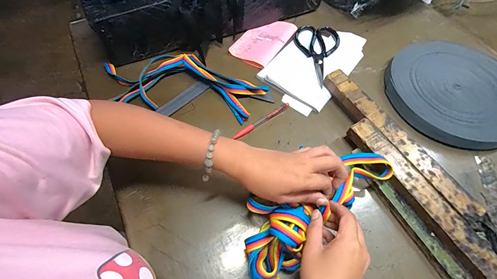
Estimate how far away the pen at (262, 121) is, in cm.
48.8
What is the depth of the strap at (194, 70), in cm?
52.2
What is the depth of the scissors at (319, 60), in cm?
57.0
